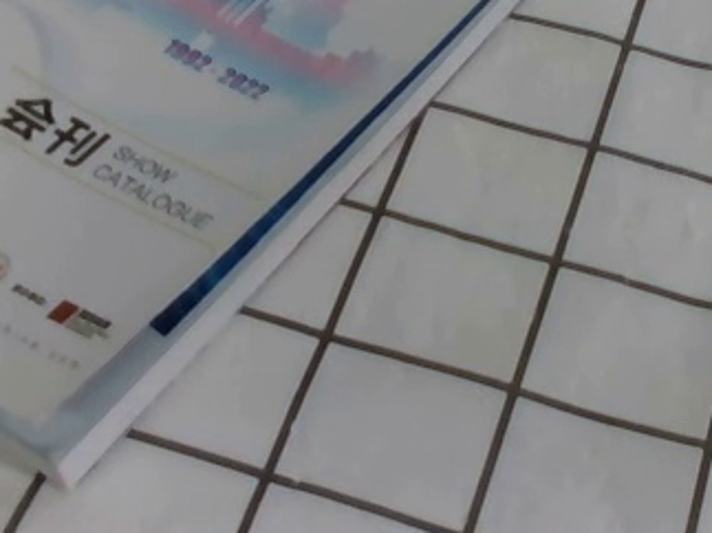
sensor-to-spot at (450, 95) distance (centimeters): 38
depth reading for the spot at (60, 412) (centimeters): 31
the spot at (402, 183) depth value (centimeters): 36
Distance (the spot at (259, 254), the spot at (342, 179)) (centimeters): 3
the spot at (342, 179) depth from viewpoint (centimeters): 35
